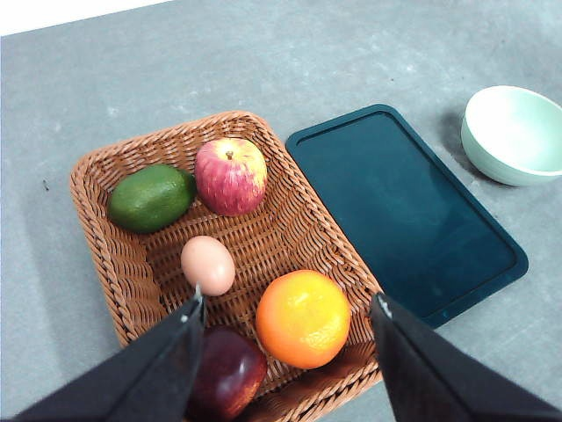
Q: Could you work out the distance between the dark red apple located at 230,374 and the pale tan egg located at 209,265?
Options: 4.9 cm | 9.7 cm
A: 9.7 cm
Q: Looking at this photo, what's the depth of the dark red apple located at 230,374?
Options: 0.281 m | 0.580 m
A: 0.281 m
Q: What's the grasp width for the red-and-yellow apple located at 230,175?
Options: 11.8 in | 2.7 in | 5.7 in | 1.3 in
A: 2.7 in
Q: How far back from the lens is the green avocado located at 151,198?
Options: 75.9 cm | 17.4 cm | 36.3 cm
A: 36.3 cm
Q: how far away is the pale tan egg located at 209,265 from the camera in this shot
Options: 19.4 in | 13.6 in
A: 13.6 in
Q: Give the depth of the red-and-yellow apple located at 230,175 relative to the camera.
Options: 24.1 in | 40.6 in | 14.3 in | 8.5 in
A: 14.3 in
